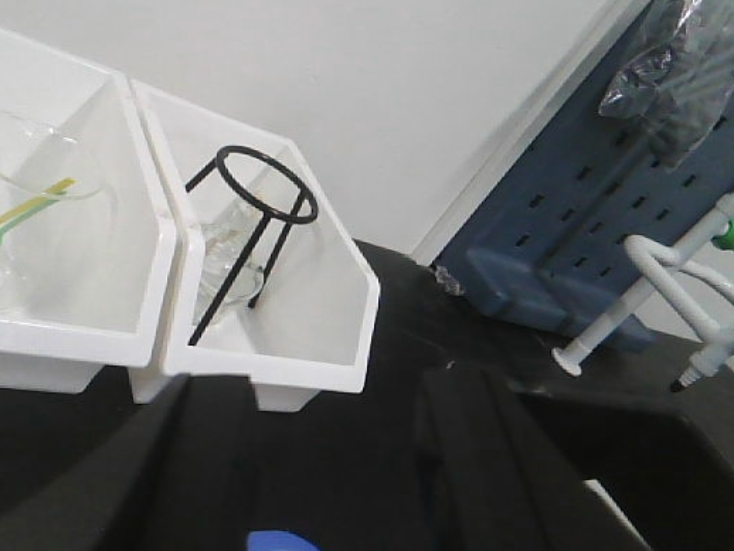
At which pixel can you see a white tap, and how far away, in centimeters? Not visible? Then just say 'NOT_FOUND'.
(675, 288), 69.3 cm
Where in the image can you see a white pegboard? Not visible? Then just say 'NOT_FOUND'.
NOT_FOUND
How far is pixel (14, 431) from where the picture was taken? Report lengths in centimeters.
36.5
